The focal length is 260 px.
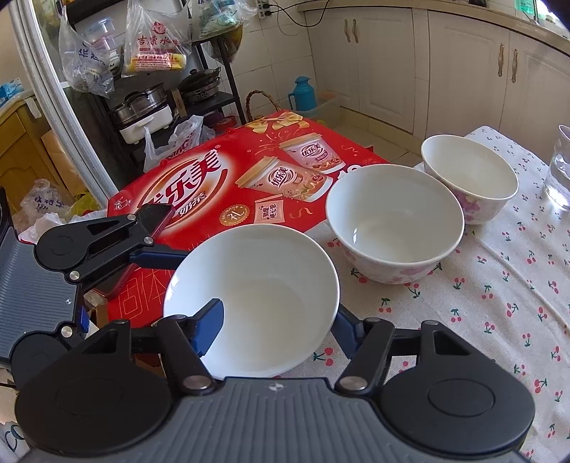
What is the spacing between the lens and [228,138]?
1.548ft

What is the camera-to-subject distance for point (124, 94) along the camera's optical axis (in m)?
1.015

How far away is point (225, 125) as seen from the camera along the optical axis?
3.868 ft

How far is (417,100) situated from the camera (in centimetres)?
101.1

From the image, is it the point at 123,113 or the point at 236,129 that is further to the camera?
the point at 123,113

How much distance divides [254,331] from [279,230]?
0.208ft

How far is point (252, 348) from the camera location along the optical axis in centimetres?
14.8

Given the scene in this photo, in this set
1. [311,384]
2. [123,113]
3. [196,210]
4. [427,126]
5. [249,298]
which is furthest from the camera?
[427,126]

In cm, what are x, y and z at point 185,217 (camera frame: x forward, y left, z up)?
(35.2, 12.5, 3.7)

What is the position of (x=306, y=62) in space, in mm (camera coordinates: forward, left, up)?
(1418, -201, 1179)

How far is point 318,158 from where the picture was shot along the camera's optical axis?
14.91 inches

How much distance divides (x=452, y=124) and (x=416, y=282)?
3.787 ft

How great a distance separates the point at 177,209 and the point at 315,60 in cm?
160.4

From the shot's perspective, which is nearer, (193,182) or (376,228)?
(376,228)

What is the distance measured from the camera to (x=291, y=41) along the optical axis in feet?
4.178

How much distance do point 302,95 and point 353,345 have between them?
5.029ft

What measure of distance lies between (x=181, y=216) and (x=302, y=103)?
1304 mm

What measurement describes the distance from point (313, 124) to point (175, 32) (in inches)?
30.66

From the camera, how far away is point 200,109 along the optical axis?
3.481ft

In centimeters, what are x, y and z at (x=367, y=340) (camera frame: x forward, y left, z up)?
(7.9, -3.0, -3.1)

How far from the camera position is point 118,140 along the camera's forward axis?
92.1cm

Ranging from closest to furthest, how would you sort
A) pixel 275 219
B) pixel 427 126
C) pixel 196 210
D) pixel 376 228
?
pixel 376 228, pixel 275 219, pixel 196 210, pixel 427 126

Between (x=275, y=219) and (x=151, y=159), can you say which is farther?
(x=151, y=159)
